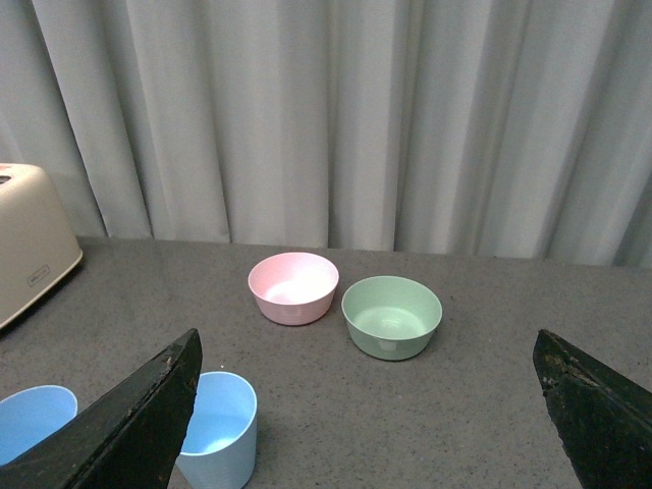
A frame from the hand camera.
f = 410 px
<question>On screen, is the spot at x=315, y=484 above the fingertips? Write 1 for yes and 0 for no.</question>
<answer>0</answer>
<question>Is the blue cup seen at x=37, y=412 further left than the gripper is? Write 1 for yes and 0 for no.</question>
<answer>1</answer>
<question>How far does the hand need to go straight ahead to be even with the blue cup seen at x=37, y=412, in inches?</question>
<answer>5.7</answer>
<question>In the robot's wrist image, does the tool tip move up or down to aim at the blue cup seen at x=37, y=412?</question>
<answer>down</answer>
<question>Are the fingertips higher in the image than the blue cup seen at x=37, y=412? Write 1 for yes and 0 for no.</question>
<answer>1</answer>
